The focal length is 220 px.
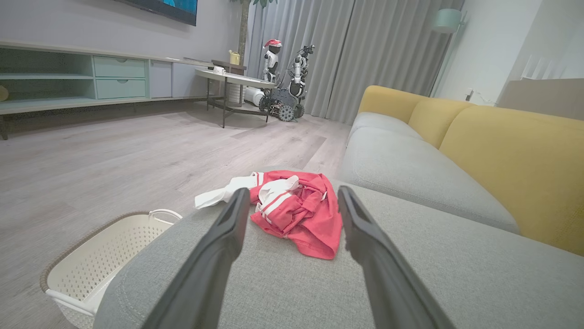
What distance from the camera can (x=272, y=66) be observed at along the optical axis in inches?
134.87

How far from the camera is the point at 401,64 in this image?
3223 mm

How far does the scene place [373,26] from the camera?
3.170 metres

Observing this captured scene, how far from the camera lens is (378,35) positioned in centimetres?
318.6

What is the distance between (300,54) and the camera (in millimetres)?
2804

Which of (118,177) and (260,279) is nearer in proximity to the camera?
(260,279)

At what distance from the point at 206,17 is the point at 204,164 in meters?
2.290

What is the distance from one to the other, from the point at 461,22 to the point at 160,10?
3.405m

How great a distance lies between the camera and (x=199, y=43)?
2.641 m

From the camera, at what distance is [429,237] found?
0.400m

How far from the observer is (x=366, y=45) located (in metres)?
3.267

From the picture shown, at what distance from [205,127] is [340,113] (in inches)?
93.66

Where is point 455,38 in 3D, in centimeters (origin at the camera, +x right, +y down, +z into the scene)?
(210.8, -176.5, 279.2)

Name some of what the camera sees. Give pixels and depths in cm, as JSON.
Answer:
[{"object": "garment", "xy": [296, 213], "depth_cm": 36.3}]

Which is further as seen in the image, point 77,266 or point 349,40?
point 349,40

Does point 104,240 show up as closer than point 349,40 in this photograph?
Yes

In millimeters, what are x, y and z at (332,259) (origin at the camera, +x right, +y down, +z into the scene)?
(57, 120, 316)

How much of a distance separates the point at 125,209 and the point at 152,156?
53.5 cm
